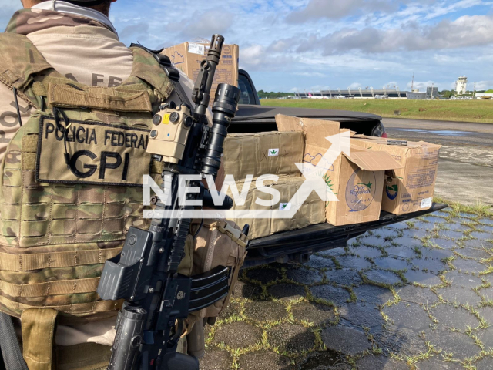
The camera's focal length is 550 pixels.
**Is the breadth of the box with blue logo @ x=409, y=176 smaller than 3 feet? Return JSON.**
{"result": true}

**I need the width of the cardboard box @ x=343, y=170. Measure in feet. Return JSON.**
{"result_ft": 1.0}

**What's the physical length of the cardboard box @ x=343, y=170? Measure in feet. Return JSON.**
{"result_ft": 2.4}

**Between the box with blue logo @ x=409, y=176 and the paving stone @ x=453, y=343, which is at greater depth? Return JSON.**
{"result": "box with blue logo"}

